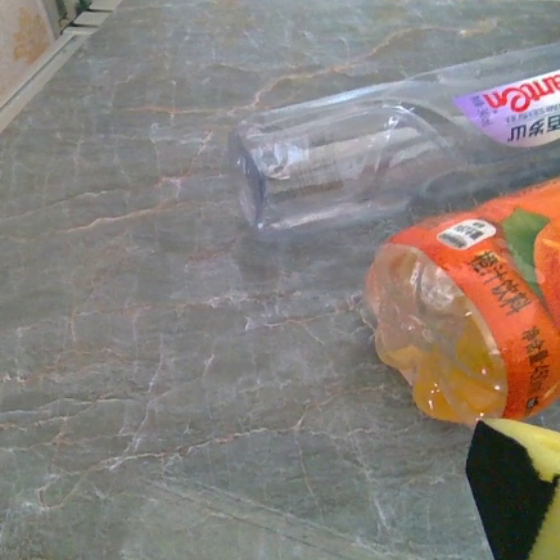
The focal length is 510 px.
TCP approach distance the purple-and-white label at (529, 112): 14cm.
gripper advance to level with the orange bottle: 4cm.
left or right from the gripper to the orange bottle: Right.
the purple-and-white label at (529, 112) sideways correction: Right: 12cm.
